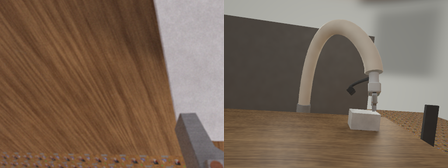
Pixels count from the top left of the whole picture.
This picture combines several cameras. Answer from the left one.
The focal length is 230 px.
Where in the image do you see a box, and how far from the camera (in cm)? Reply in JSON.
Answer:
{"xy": [210, 51], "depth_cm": 9.4}

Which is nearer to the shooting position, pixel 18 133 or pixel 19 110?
pixel 19 110

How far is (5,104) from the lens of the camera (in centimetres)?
29.8

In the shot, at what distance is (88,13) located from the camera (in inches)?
7.00

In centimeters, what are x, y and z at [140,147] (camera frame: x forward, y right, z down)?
(30.1, 3.7, 8.3)

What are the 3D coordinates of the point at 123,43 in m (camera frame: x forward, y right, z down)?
(0.190, 0.009, -0.033)

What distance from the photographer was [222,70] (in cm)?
9.9

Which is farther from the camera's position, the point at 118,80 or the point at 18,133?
the point at 18,133

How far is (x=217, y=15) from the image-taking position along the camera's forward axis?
83mm

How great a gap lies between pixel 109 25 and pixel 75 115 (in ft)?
0.448

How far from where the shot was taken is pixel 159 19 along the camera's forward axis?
8.9 centimetres

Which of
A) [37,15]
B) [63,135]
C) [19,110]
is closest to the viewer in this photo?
[37,15]

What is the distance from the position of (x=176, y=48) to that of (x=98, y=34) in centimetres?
10.4

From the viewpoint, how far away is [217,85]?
10.5 centimetres

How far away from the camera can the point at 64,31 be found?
7.63 inches

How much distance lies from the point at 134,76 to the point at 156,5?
0.130 m

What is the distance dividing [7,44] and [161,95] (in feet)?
0.510

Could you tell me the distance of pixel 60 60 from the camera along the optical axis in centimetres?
22.0
